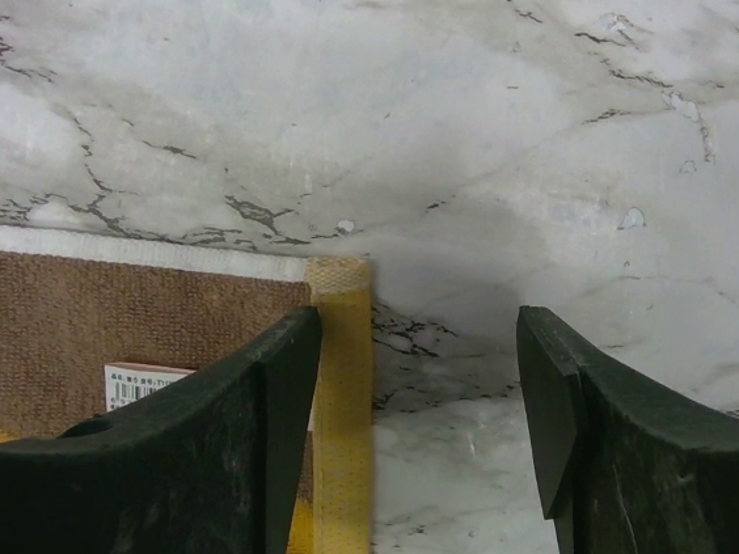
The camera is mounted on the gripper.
Is the towel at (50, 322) found on the right side of the jaws from the camera's view? True or false? False.
